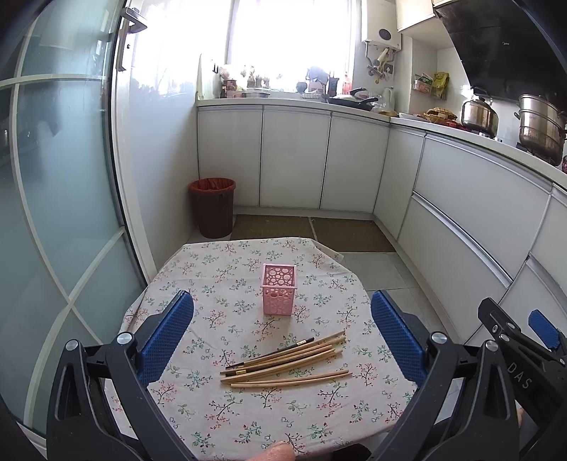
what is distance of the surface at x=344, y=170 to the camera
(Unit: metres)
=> 1.339
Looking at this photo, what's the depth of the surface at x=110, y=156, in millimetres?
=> 355
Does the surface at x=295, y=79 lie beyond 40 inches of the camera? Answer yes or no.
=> Yes.
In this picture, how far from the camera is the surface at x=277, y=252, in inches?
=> 27.9
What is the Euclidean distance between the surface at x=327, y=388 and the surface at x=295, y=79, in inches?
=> 78.7
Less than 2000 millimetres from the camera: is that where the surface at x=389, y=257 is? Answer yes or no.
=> Yes.
